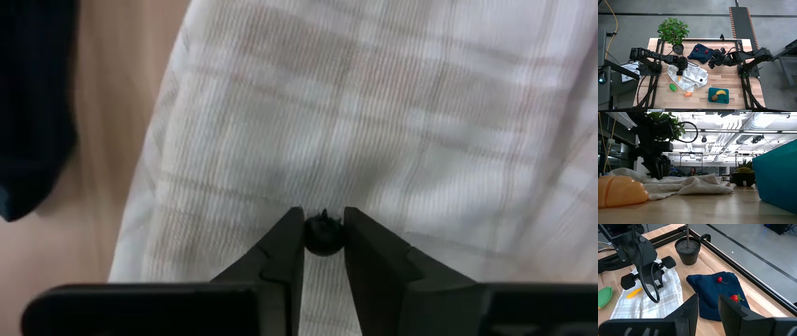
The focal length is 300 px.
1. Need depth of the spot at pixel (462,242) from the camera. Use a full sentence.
Relative to the camera, the spot at pixel (462,242) sits at a depth of 4.3 inches.
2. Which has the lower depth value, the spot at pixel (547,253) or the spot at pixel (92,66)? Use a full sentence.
Of the spot at pixel (547,253) and the spot at pixel (92,66), the lower depth value goes to the spot at pixel (547,253).
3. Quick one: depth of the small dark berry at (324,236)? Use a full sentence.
Seen from the camera, the small dark berry at (324,236) lies at a depth of 3.8 inches.
